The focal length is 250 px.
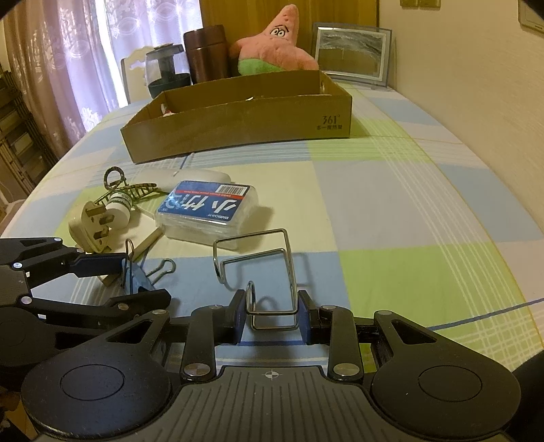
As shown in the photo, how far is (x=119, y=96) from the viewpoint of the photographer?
1275 mm

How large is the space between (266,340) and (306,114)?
0.283 m

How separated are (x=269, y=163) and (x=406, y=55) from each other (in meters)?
0.495

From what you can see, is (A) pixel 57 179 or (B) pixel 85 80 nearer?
(A) pixel 57 179

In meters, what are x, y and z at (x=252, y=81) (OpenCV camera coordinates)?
(-0.039, -0.315, 0.450)

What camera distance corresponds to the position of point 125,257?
188 mm

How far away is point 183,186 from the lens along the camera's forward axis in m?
0.232

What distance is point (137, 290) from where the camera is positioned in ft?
0.576

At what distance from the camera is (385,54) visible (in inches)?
18.67

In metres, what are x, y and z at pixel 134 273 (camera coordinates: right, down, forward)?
(-0.111, 0.031, 0.183)

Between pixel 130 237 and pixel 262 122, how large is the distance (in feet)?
0.724

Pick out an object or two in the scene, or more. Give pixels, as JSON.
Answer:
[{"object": "wire rack", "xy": [268, 272]}]

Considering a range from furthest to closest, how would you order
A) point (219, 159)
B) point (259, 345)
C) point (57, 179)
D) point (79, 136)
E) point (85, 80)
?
point (79, 136) → point (85, 80) → point (57, 179) → point (219, 159) → point (259, 345)

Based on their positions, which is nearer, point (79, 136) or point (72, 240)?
point (72, 240)

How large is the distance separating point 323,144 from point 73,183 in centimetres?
41.9

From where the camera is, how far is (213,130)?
12.68 inches

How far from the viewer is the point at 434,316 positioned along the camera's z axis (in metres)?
0.151

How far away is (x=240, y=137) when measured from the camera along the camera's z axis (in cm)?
33.4
